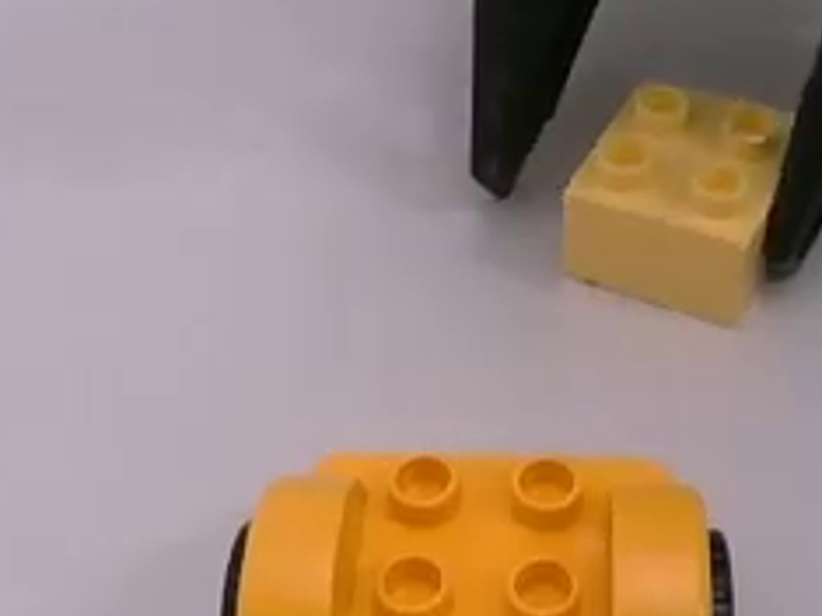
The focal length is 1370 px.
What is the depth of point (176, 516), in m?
0.205
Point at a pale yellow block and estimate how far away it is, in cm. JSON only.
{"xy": [673, 190], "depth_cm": 22.2}
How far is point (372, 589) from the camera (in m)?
0.166
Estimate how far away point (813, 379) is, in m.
0.220
